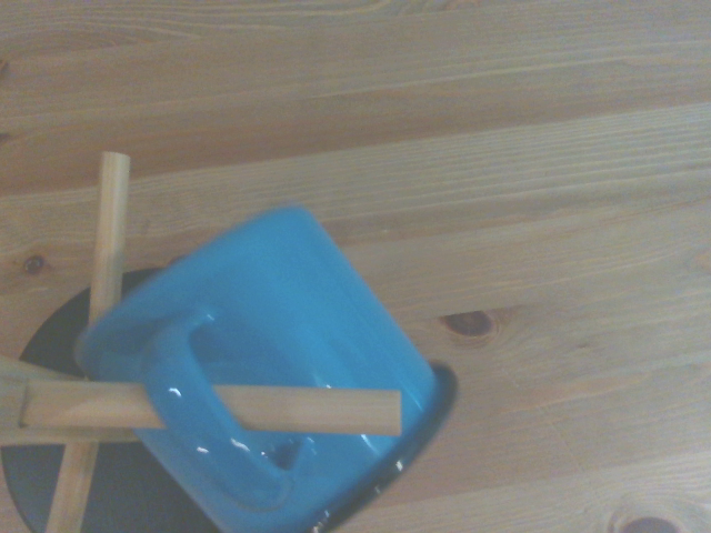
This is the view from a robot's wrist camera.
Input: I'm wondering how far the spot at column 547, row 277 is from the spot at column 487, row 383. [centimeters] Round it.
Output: 7 centimeters
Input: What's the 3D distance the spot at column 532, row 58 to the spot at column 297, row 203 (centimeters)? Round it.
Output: 17 centimeters
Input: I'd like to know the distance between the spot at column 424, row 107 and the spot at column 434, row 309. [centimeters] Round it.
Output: 12 centimeters
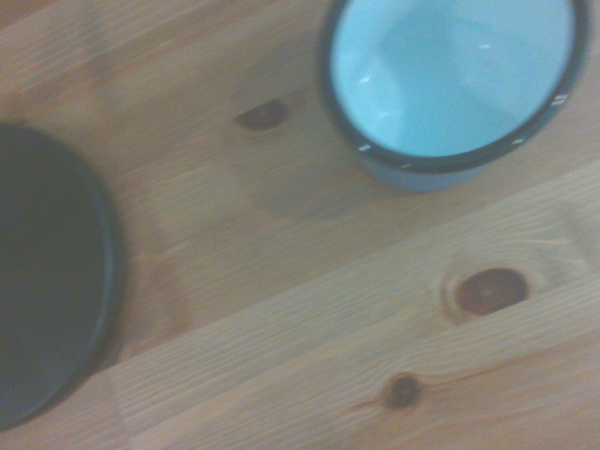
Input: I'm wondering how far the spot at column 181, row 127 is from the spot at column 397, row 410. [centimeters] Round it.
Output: 18 centimeters
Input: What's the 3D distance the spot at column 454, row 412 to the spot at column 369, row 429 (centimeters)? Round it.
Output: 4 centimeters
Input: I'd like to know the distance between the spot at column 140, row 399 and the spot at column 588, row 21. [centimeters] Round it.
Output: 25 centimeters
